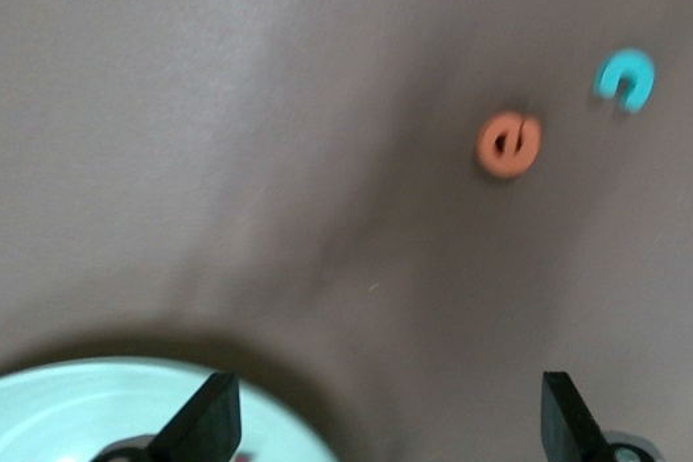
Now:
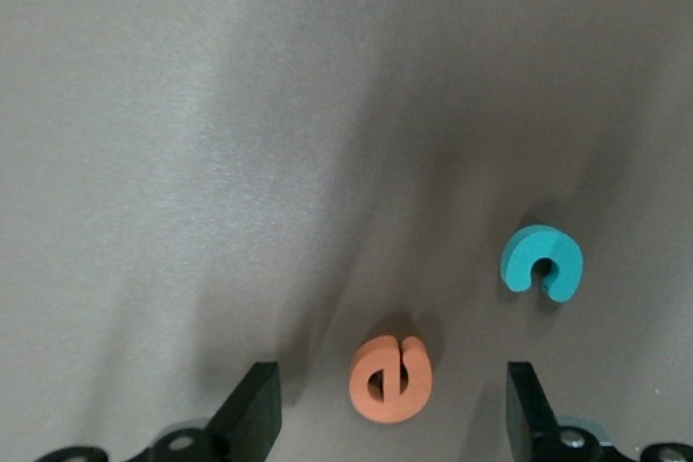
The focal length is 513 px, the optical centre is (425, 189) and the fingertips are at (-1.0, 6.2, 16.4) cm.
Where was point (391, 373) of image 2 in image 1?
[512, 137]
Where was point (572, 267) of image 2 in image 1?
[645, 84]
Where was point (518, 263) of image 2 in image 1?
[609, 75]
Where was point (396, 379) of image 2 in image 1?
[514, 143]
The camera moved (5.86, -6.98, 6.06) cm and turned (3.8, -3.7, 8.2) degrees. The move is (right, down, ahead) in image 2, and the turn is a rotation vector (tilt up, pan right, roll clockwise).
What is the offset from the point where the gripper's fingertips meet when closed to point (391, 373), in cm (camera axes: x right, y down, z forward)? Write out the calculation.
Same point in image 1: (512, 137)
Lens distortion: small
Without the rotation = (512, 137) rotated by (-3.8, 3.7, -8.2) degrees = (540, 156)
Disparity in y = 156 - 373 = -217 px
Pixels from centre = 156 - 189 = -33 px
Depth = (focal length · move down - pixels from centre · move ahead) / disparity = (513 · (-6.98) - (-33) · 6.06) / (-217) = (-3580.74 - (-199.98)) / (-217) = -3380.76 / (-217) = 15.6 cm
Right of the camera = (x - centre x) · depth / focal length = (391 - 425) · 15.6 / 513 = -1.0 cm
Down from the camera = (y - centre y) · depth / focal length = (373 - 189) · 15.6 / 513 = 5.6 cm
Offset = (right, down, depth) - fingertips = (-1.0, 5.6, 15.6) - (-1.0, 6.2, 16.4) = (0.0, -0.6, -0.8) cm
Would the fingertips close on that exact spot? yes
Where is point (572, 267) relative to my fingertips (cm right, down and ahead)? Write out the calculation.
Same point in image 1: (645, 84)
Lens distortion: small
Without the rotation = (645, 84) rotated by (-3.8, 3.7, -8.2) degrees = (667, 83)
Disparity in y = 83 - 267 = -184 px
Pixels from centre = 83 - 189 = -106 px
Depth = (focal length · move down - pixels from centre · move ahead) / disparity = (513 · (-6.98) - (-106) · 6.06) / (-184) = (-3580.74 - (-642.36)) / (-184) = -2938.38 / (-184) = 16.0 cm
Right of the camera = (x - centre x) · depth / focal length = (572 - 425) · 16.0 / 513 = 4.6 cm
Down from the camera = (y - centre y) · depth / focal length = (267 - 189) · 16.0 / 513 = 2.4 cm
Offset = (right, down, depth) - fingertips = (4.6, 2.4, 16.0) - (-1.0, 6.2, 16.4) = (5.6, -3.8, -0.4) cm
Would the fingertips close on that exact spot? no
